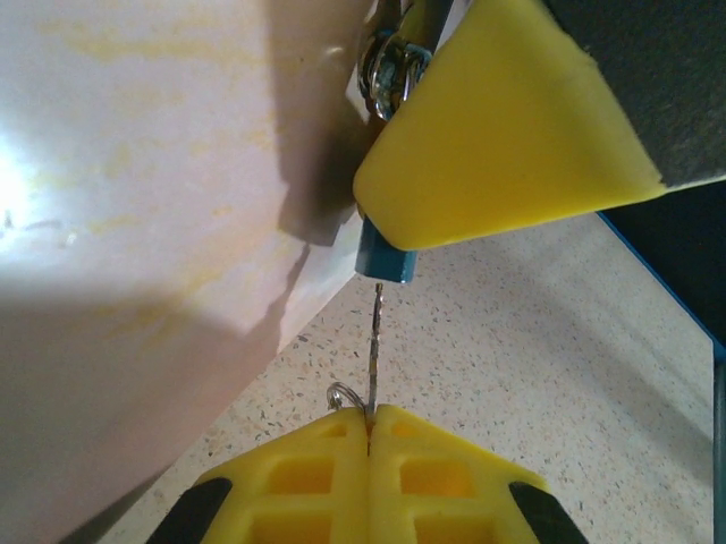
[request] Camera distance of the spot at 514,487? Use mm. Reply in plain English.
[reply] The spot at 514,487 sits 62 mm from the camera.
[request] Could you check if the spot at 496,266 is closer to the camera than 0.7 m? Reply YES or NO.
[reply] YES
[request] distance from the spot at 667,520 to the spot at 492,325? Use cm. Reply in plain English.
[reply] The Euclidean distance from the spot at 667,520 to the spot at 492,325 measures 16.6 cm.
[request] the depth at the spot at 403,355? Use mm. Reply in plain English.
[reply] Along the camera's viewing axis, the spot at 403,355 is 237 mm out.
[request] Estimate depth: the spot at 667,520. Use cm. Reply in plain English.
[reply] The depth of the spot at 667,520 is 28.3 cm.
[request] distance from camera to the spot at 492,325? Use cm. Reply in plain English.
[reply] The estimated depth of the spot at 492,325 from the camera is 30.4 cm.
